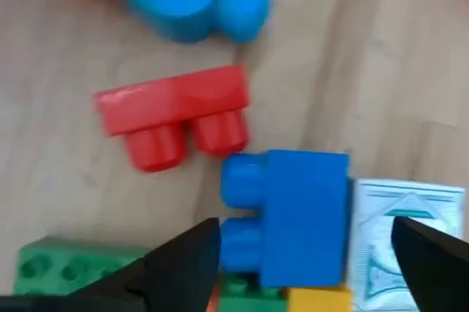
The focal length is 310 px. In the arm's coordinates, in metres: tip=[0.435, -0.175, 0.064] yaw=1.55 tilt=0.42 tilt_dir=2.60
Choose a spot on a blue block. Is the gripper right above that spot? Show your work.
Blue block: pixel (288, 218)
Where the gripper would land: (278, 214)
Offset right in the picture ≈ 0.005 m
Offset up in the picture ≈ -0.002 m
Picture right, in the arm's axes = (cos(yaw), sin(yaw)) = (cos(1.55), sin(1.55)) = (0.021, 1.000)
Picture up, in the arm's axes = (-sin(yaw), cos(yaw)) = (-1.000, 0.021)
Move = offset right × picture right + offset up × picture up = 0.005 × (0.021, 1.000) + (-0.002) × (-1.000, 0.021) = (0.002, 0.005) m
New position = tip + move = (0.435, -0.175) + (0.002, 0.005) = (0.437, -0.170) m
Length of the move = √(0.002² + 0.005²) = 0.005 m
Lined up (within 0.02 m)? 0.005 < 0.02, so yes
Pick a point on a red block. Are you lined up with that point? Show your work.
Red block: pixel (175, 112)
Where the gripper would land: (278, 214)
Offset right in the picture ≈ -0.049 m
Offset up in the picture ≈ 0.048 m
Picture right, in the arm's axes = (cos(yaw), sin(yaw)) = (cos(1.55), sin(1.55)) = (0.021, 1.000)
Picture up, in the arm's axes = (-sin(yaw), cos(yaw)) = (-1.000, 0.021)
Move = offset right × picture right + offset up × picture up = -0.049 × (0.021, 1.000) + 0.048 × (-1.000, 0.021) = (-0.049, -0.048) m
New position = tip + move = (0.435, -0.175) + (-0.049, -0.048) = (0.386, -0.223) m
Length of the move = √((-0.049)² + (-0.048)²) = 0.069 m
Lined up (within 0.02 m)? 0.069 ≥ 0.02, so no
